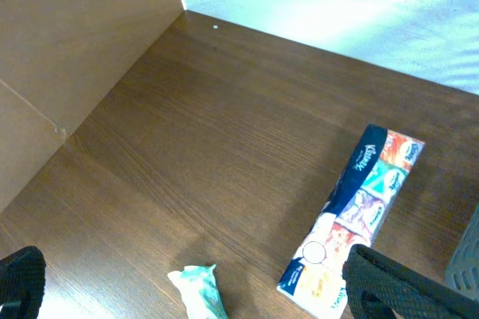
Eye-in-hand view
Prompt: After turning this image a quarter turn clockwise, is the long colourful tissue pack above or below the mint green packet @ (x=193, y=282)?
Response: below

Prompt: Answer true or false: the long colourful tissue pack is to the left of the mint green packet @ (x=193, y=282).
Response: false

